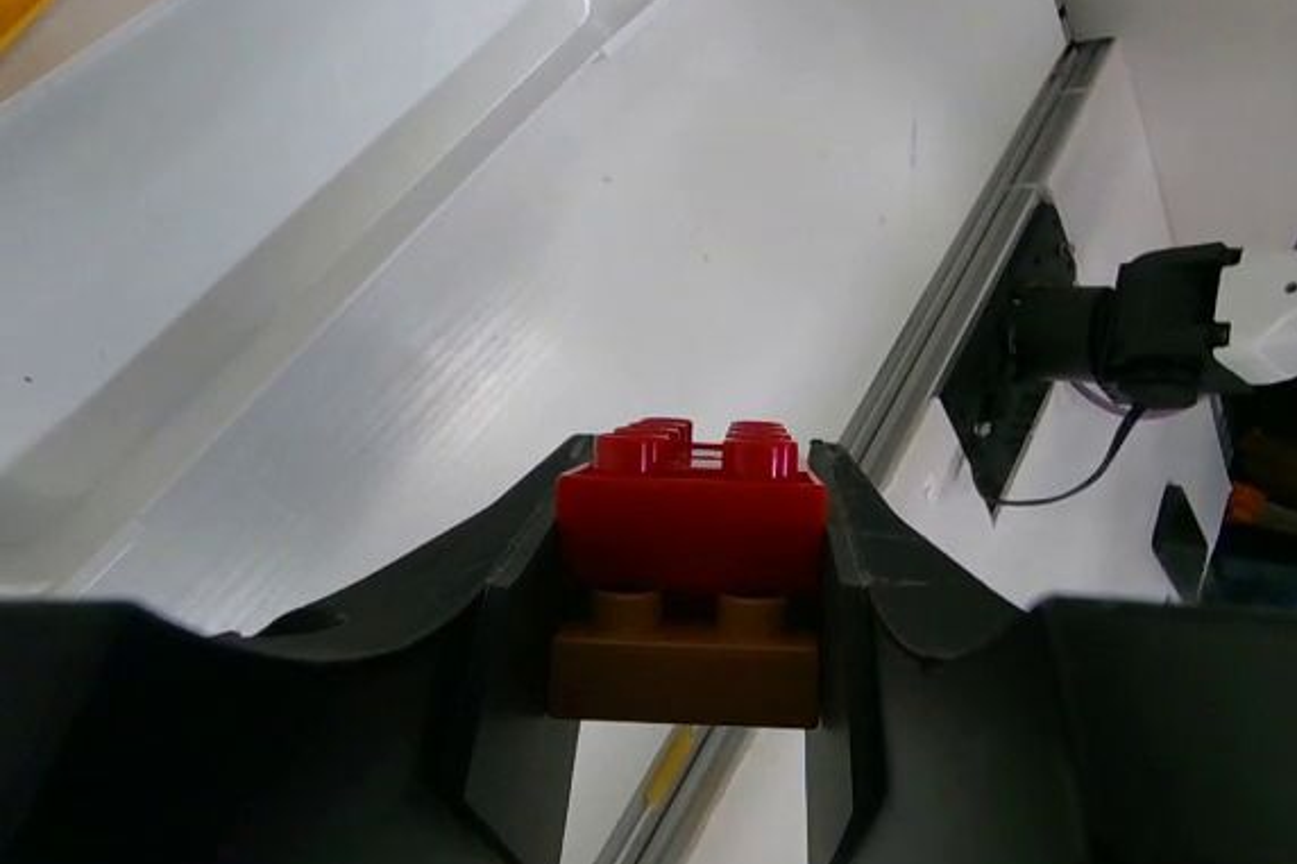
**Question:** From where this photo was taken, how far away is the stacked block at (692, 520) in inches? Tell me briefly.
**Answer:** About 4 inches from the camera.

